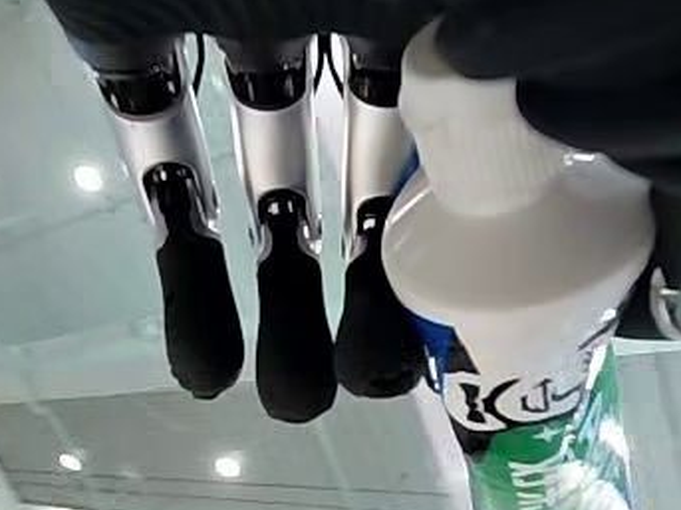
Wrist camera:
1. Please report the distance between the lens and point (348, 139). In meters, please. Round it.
~0.15 meters.
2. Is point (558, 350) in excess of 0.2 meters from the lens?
Nope.
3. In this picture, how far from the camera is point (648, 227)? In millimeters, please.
~84 millimeters.
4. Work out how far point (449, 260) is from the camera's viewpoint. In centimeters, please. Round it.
~9 centimeters.
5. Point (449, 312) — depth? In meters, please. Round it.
~0.09 meters.
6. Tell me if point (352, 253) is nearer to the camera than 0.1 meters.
Nope.
